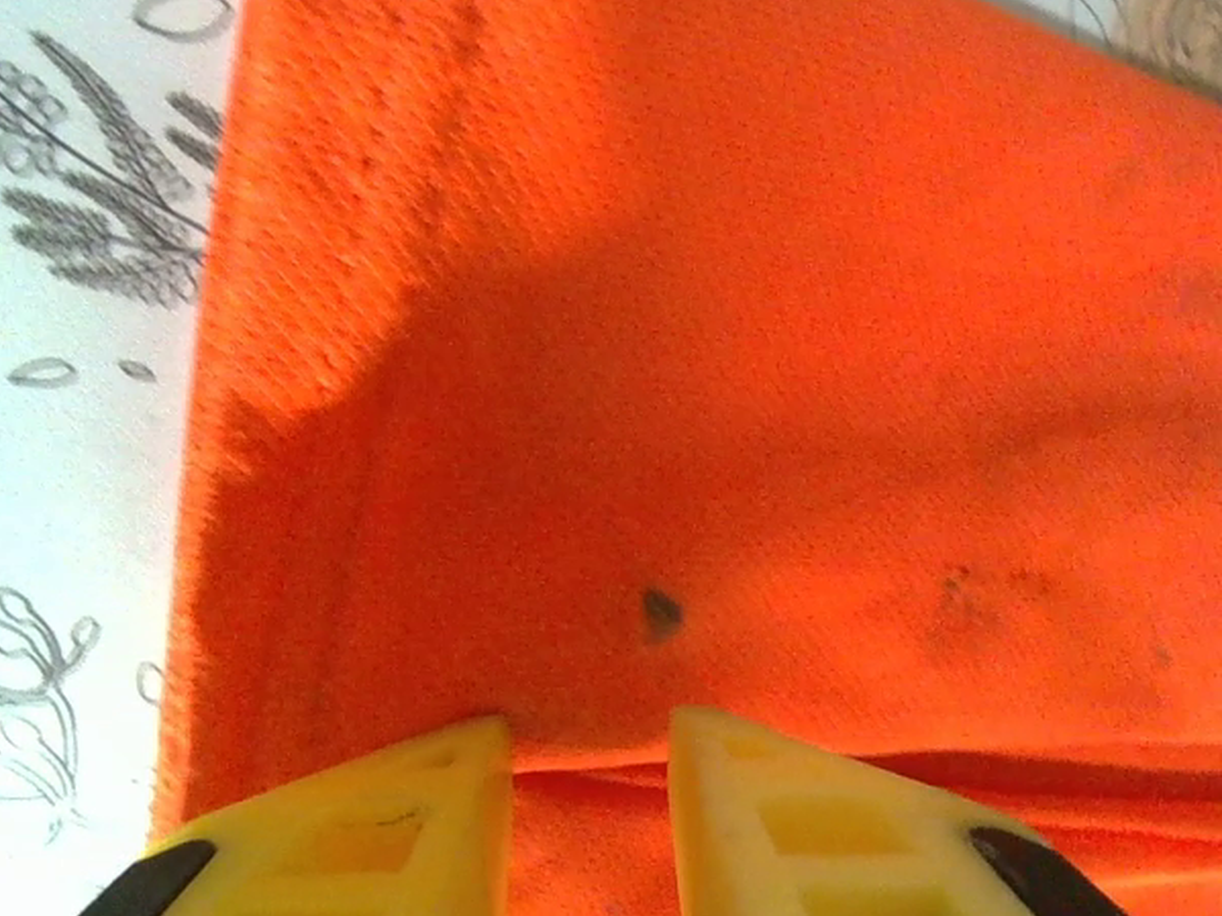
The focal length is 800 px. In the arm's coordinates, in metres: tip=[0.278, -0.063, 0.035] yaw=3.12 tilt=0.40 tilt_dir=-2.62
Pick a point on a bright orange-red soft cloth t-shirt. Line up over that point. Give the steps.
Bright orange-red soft cloth t-shirt: at (729, 337)
Where the gripper would land: (554, 692)
Error right in the picture ≈ 0.026 m
Error up in the picture ≈ 0.046 m
Picture right, in the arm's axes = (cos(yaw), sin(yaw)) = (cos(3.12), sin(3.12)) = (-1.000, 0.022)
Picture up, in the arm's axes = (-sin(yaw), cos(yaw)) = (-0.022, -1.000)
Move = error right × picture right + error up × picture up = 0.026 × (-1.000, 0.022) + 0.046 × (-0.022, -1.000) = (-0.027, -0.045) m
New position = tip + move = (0.278, -0.063) + (-0.027, -0.045) = (0.251, -0.108) m
Distance to move = √((-0.027)² + (-0.045)²) = 0.052 m
Lined up to begin with (within 0.02 m)? 0.052 ≥ 0.02, so no
